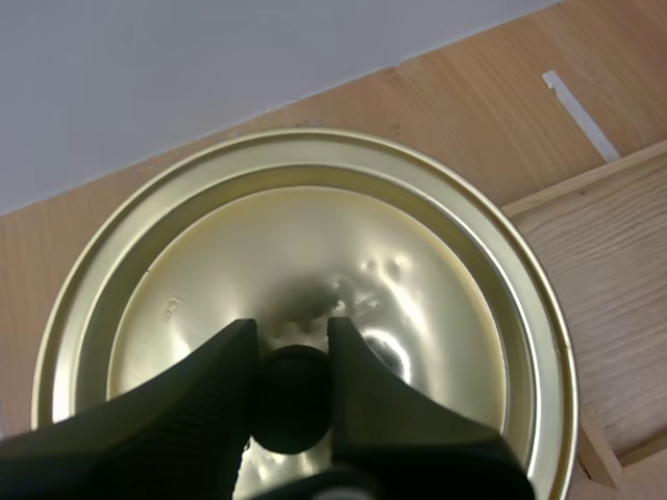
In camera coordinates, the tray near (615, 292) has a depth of 0.25 metres.
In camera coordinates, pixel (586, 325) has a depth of 0.25 metres.
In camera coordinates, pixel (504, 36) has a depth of 0.33 metres.
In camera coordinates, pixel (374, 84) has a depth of 0.32 metres.
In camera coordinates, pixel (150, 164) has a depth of 0.30 metres.
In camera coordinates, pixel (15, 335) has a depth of 0.26 metres.
